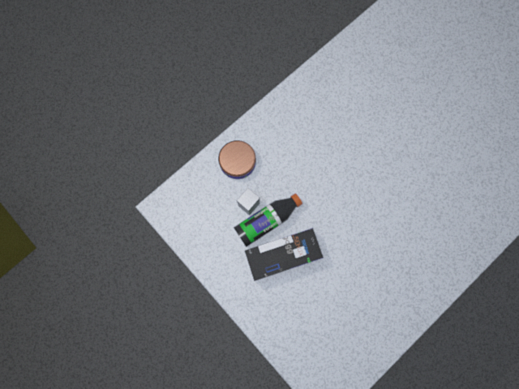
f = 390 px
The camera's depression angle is 79 degrees.
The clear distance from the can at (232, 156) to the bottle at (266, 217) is 8.3cm.
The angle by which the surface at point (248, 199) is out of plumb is 90 degrees.
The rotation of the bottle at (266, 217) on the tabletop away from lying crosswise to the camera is 33 degrees.
